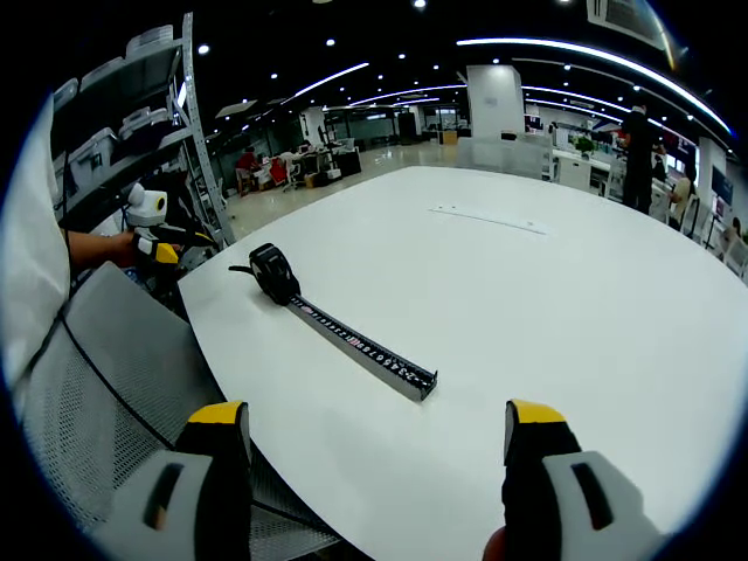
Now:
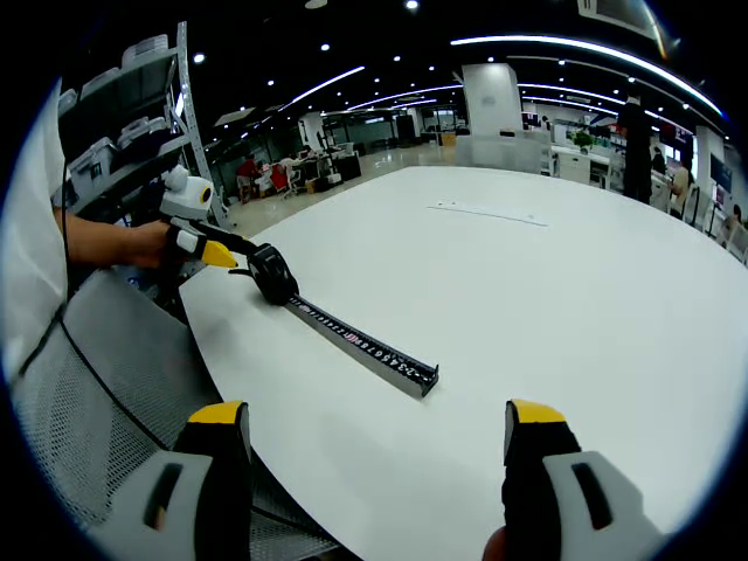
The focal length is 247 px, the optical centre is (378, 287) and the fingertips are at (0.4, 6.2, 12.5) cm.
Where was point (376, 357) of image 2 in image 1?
[378, 360]
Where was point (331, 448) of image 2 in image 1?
[334, 446]
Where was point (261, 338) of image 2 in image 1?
[262, 337]
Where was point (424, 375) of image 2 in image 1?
[424, 380]
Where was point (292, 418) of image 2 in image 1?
[296, 416]
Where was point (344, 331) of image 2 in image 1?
[346, 334]
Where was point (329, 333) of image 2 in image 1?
[330, 335]
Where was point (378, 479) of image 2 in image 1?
[380, 478]
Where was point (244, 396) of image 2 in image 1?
[245, 395]
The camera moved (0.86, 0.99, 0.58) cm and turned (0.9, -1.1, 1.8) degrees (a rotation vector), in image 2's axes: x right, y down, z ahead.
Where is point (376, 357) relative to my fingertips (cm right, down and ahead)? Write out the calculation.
In image 1: (378, 360)
Lens distortion: small
Corrected for the turn = (378, 360) rotated by (-0.9, 1.1, -1.8) degrees = (385, 364)
Shift in x = 385 - 376 = 9 px, too small to triangulate
Depth by eye: about 23.5 cm
Right of the camera: about -0.1 cm
Down from the camera: about 6.8 cm
Offset = (right, down, depth) - fingertips = (-0.1, 6.8, 23.5) - (0.4, 6.2, 12.5) = (-0.5, 0.6, 11.0) cm
Between the fingers? no
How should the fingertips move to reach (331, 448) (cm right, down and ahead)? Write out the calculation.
In image 1: (334, 446)
Lens distortion: too large to triangulate
Depth by eye: about 17.4 cm
Right of the camera: about -3.9 cm
Down from the camera: about 13.5 cm
Offset = (right, down, depth) - fingertips = (-3.9, 13.5, 17.4) - (0.4, 6.2, 12.5) = (-4.3, 7.3, 4.9) cm
Between the fingers? no
